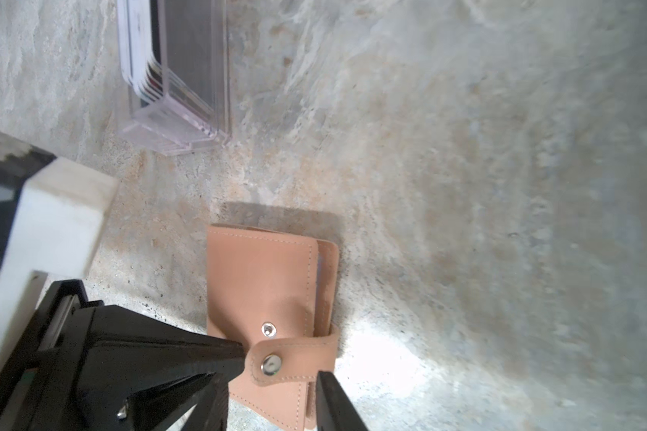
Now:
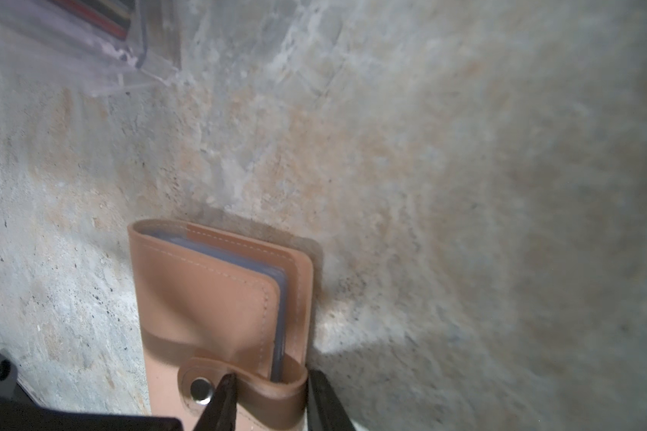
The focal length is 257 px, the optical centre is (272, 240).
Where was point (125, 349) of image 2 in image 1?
hidden
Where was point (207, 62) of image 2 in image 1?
[250, 134]
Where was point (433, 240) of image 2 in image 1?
[382, 219]
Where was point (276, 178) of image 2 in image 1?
[293, 195]
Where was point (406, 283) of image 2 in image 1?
[372, 246]
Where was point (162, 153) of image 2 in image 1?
[215, 188]
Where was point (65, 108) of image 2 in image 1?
[140, 164]
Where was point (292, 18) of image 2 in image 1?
[299, 112]
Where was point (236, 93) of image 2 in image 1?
[268, 150]
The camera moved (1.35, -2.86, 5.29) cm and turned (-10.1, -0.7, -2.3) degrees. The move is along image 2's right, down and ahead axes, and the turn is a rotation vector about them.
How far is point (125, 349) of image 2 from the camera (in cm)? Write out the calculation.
In image 1: hidden, so can't triangulate
Estimated depth ~ 17.4 cm
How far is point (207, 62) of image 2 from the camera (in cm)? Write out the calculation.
In image 1: (250, 134)
Lens distortion: small, but non-square pixels can throw off triangulation
Estimated depth ~ 8.9 cm
